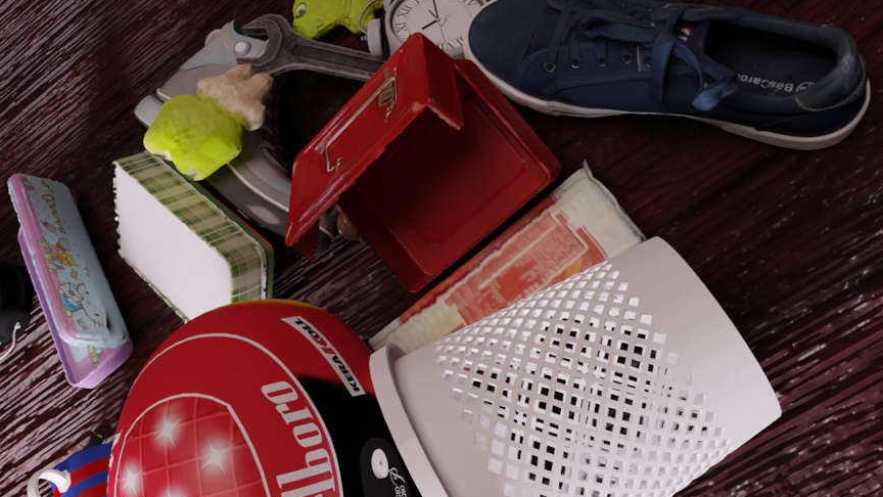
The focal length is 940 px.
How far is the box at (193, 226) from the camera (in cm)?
84.2
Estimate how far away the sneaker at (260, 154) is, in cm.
86.4
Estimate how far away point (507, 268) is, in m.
0.70
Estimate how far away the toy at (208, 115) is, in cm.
81.0
